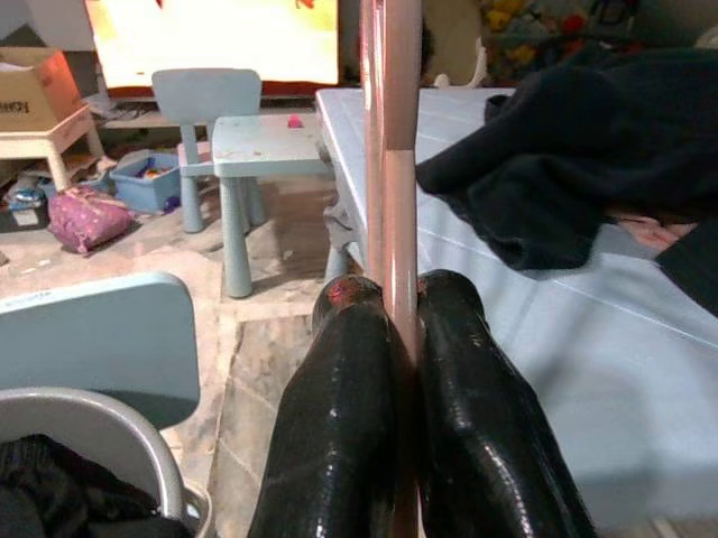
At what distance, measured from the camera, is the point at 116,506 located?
35.8cm

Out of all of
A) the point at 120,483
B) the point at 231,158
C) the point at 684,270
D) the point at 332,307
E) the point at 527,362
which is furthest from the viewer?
the point at 231,158

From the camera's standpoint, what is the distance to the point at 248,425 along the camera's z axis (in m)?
1.05

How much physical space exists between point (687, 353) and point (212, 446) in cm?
98.7

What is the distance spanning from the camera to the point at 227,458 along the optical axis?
977 mm

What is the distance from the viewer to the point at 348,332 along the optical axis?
71mm

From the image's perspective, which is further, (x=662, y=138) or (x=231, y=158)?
(x=231, y=158)

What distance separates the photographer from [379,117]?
95mm

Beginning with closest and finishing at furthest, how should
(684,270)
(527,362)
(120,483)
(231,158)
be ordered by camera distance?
1. (527,362)
2. (684,270)
3. (120,483)
4. (231,158)

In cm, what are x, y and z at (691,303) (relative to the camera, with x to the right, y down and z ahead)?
(18.3, 1.9, 25.0)

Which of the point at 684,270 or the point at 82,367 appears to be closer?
the point at 684,270

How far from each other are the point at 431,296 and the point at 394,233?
14 millimetres

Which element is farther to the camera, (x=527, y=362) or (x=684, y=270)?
(x=684, y=270)

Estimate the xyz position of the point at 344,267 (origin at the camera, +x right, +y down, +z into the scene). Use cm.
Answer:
(-5.4, -0.3, 135.3)

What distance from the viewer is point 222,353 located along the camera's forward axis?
4.031ft

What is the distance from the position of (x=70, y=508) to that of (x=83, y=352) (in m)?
0.14

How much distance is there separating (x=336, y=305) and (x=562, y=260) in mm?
237

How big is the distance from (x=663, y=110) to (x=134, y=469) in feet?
1.56

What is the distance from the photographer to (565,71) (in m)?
0.30

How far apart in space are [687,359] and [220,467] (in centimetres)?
95.4

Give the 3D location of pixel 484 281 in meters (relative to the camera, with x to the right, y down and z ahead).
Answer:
(0.071, 0.008, 0.265)

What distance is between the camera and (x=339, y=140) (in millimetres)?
539

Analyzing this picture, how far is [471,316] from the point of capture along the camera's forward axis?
0.08 m
